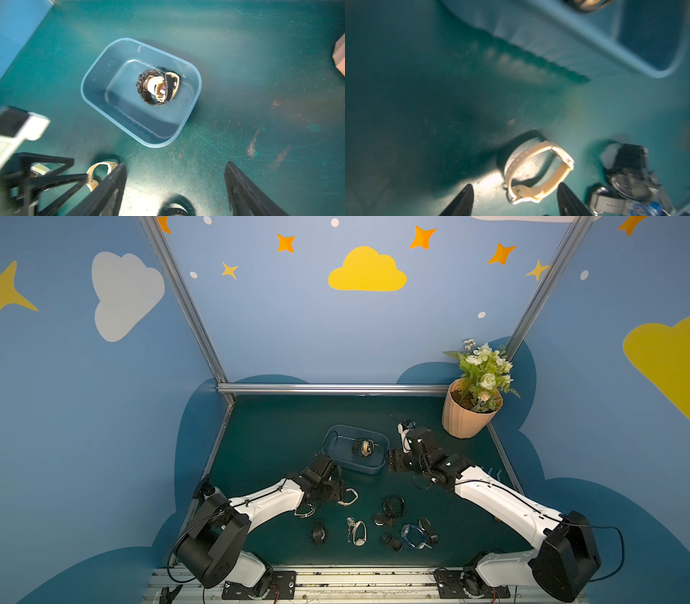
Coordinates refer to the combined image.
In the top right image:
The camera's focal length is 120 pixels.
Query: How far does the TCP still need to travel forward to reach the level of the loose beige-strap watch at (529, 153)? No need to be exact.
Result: Still 0.03 m.
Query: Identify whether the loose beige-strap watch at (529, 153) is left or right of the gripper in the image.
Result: The answer is right.
